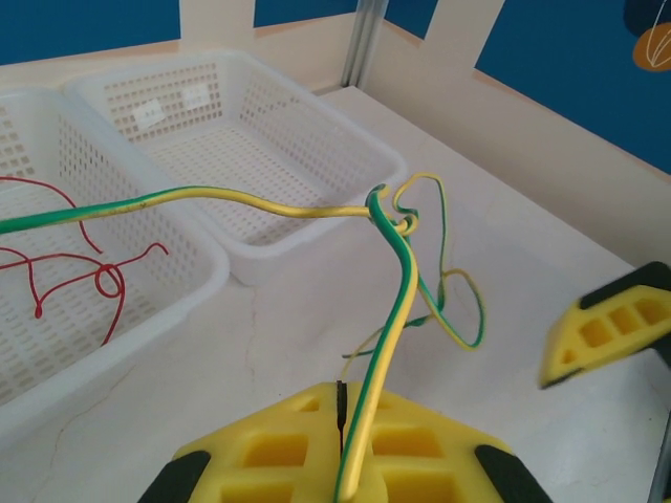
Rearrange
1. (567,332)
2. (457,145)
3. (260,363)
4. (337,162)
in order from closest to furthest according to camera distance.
(567,332), (260,363), (337,162), (457,145)

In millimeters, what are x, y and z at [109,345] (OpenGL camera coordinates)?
(-152, -63, -275)

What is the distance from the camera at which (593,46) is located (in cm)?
59.0

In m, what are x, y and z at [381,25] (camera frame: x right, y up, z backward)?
(0.087, 0.437, -0.794)

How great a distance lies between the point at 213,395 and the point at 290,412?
329 millimetres

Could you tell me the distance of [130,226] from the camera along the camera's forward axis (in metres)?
0.417

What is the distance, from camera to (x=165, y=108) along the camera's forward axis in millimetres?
564

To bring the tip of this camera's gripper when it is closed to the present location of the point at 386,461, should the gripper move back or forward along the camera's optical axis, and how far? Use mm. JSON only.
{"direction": "back", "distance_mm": 33}

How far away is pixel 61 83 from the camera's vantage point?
47.1 cm

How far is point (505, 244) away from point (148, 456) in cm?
52.0

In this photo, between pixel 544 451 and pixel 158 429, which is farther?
pixel 544 451

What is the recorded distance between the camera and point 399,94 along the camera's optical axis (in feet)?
2.741

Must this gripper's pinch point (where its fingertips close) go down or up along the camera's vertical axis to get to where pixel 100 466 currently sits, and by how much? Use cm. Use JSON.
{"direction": "down", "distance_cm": 13.3}

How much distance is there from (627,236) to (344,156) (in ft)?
1.614

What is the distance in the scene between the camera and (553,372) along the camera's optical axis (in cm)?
17.7

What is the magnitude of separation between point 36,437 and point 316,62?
2.332 feet

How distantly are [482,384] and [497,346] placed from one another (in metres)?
0.058

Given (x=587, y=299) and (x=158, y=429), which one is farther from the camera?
(x=158, y=429)

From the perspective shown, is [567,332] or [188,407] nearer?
[567,332]

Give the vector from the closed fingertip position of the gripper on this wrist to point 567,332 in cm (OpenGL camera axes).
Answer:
(10.1, -0.1, -8.8)

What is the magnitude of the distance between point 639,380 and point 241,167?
576 millimetres

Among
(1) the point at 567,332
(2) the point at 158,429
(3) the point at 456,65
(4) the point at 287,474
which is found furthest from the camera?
(3) the point at 456,65

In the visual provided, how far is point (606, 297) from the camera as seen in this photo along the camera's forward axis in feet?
0.597

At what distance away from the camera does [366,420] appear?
0.069m

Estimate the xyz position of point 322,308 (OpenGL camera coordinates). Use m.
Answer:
(-0.015, -0.064, -0.461)

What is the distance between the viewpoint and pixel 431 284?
529mm

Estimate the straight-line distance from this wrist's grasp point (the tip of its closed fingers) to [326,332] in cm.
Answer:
35.2
